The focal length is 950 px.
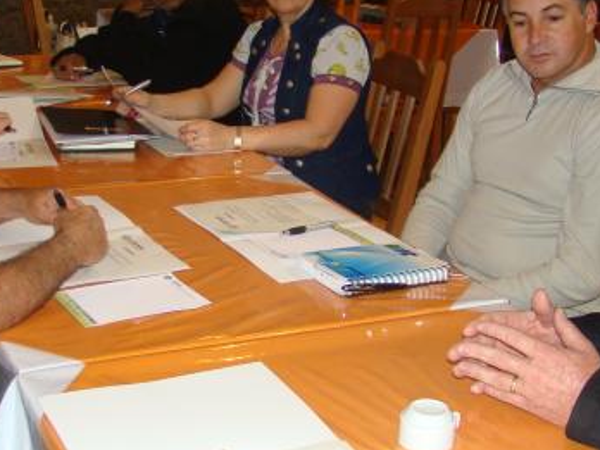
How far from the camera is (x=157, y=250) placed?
1659 millimetres

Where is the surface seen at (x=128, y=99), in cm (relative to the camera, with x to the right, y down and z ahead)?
(-50, -36, 274)

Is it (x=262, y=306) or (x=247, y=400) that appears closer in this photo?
(x=247, y=400)

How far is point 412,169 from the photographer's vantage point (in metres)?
2.47

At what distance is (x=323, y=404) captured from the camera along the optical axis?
1135 millimetres

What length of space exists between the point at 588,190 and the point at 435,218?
459 mm

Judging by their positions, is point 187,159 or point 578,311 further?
point 187,159

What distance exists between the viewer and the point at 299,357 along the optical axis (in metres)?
1.27

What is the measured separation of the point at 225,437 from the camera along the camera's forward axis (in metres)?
1.04

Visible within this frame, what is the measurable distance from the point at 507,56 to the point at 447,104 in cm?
71

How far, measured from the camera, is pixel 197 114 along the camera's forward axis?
2.92 meters

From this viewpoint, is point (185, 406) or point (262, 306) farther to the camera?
point (262, 306)

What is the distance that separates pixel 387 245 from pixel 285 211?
0.29 m

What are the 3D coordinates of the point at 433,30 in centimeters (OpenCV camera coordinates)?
(58, -84, 412)

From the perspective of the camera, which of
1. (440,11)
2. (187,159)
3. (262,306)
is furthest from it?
(440,11)

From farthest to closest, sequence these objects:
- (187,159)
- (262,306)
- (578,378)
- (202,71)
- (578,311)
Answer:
(202,71)
(187,159)
(578,311)
(262,306)
(578,378)

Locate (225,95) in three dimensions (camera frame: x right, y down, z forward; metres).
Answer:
(-0.23, -0.40, 2.95)

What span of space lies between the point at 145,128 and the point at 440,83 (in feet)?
2.65

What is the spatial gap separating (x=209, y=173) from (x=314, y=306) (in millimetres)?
833

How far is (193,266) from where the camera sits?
1595 millimetres

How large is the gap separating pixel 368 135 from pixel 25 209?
3.78 ft

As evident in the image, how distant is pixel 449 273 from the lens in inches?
61.1

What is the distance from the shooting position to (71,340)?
130 centimetres
